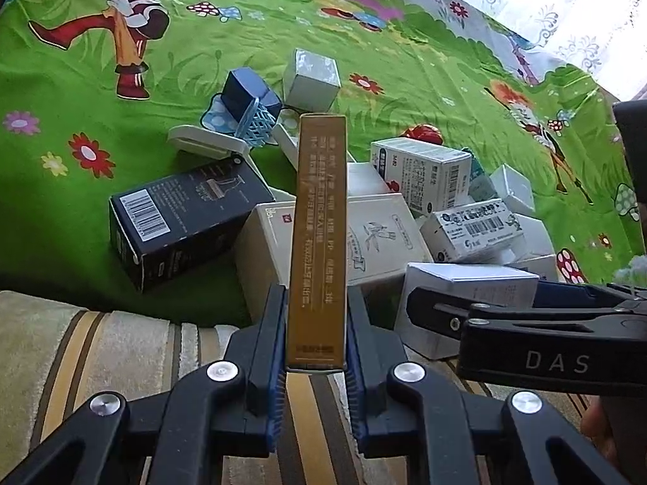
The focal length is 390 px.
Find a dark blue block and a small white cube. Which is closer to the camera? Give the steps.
Dark blue block: at (242, 87), depth ≈ 28.1 cm
Small white cube: at (512, 186), depth ≈ 33.2 cm
Comparison: 28.1 < 33.2
Answer: dark blue block
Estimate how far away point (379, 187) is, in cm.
27.0
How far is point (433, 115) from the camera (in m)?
0.421
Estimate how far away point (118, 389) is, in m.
0.112
